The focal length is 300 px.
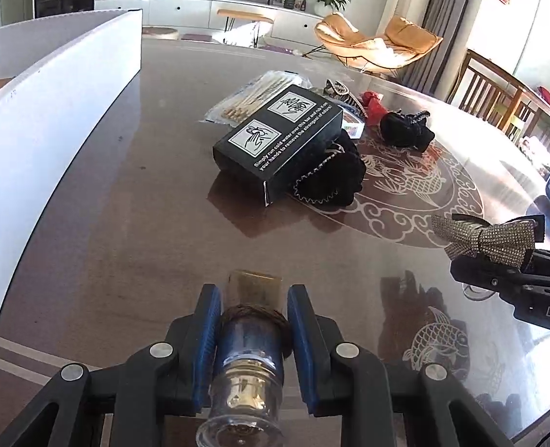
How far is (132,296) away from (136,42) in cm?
35.9

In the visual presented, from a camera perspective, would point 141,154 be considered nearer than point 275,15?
Yes

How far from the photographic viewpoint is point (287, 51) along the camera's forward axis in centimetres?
223.6

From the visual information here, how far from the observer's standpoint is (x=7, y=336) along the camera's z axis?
113mm

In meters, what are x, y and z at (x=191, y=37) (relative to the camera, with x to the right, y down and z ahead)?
(-0.715, -1.654, 2.209)

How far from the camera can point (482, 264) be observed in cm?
16.6

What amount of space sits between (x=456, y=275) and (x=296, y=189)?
14.5 centimetres

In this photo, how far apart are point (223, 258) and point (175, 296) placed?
4.1cm

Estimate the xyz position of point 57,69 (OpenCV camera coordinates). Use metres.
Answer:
(-0.159, -0.116, 0.157)

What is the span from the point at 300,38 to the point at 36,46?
2.63 meters

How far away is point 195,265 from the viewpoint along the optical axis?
0.18 m

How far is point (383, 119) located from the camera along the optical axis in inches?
13.70

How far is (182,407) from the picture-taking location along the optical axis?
61 mm

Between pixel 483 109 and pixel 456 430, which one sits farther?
pixel 483 109

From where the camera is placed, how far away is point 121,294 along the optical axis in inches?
6.17

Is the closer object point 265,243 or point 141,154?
point 265,243

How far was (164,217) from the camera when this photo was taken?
0.20m
